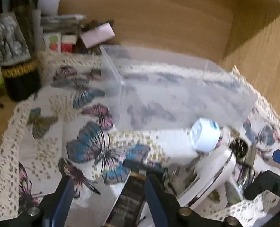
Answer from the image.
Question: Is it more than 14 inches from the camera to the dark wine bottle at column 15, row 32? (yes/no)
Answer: No.

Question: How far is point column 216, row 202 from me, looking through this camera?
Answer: Around 15.3 centimeters.

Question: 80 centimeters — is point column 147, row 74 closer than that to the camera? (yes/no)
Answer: Yes.

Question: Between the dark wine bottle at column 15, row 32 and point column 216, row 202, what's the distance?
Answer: I'd say 34.3 centimeters.

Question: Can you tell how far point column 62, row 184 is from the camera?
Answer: I'd say 8.6 centimeters.

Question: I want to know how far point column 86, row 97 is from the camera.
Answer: Approximately 25.7 centimeters.

